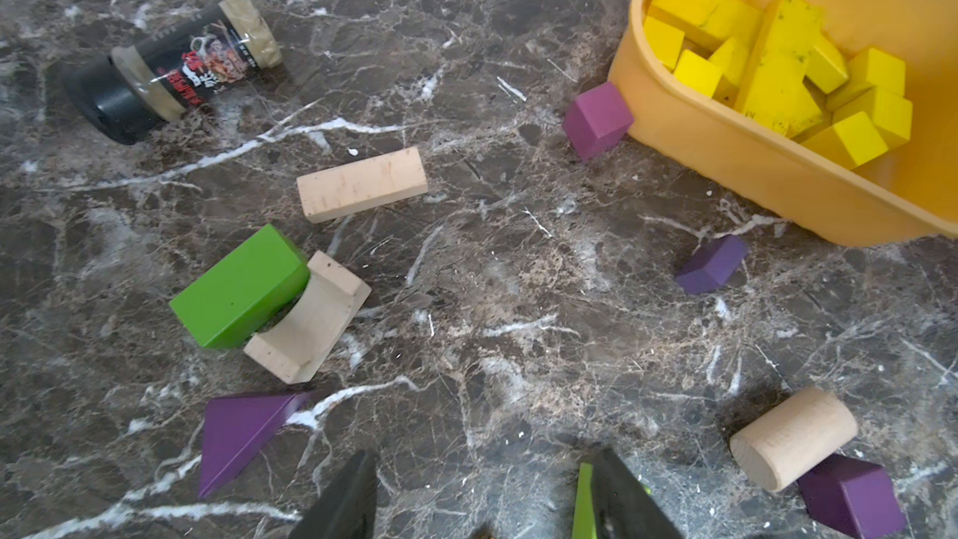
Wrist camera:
Distance from the claw tips to the orange-yellow tub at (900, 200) is estimated at 25.7 cm.
Distance from the claw tips to the scuffed yellow building block at (849, 144) is estimated at 30.7 cm.
Distance from the claw tips to the lime-green wooden block at (259, 278) is estimated at 15.6 cm.
